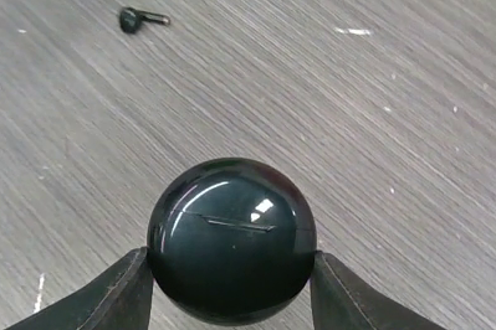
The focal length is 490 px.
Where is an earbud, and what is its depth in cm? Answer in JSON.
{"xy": [129, 19], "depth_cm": 31.7}
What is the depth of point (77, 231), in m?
0.278
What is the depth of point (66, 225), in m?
0.279
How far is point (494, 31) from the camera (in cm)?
32.0
